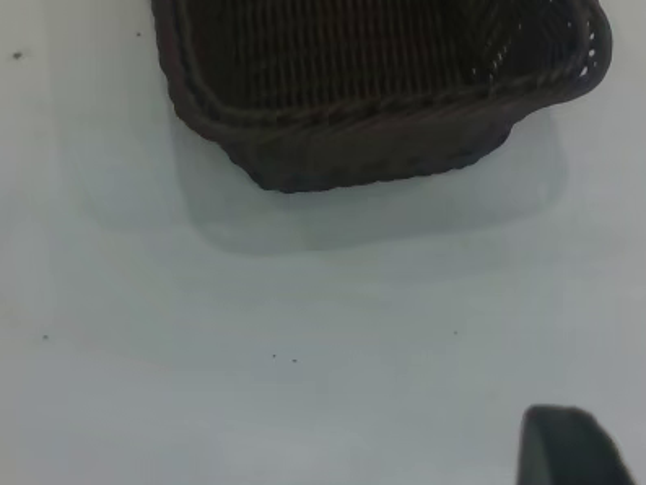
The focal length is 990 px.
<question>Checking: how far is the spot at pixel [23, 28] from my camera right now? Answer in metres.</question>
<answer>about 0.545 m</answer>
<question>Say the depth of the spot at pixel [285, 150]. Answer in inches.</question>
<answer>about 16.4 in</answer>
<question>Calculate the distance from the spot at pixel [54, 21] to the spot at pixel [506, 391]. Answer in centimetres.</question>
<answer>about 31.6 cm</answer>
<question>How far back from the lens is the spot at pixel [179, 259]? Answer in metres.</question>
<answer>about 0.481 m</answer>
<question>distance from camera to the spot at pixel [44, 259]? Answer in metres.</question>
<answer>about 0.475 m</answer>
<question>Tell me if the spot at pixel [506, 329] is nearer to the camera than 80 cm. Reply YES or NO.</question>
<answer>YES</answer>
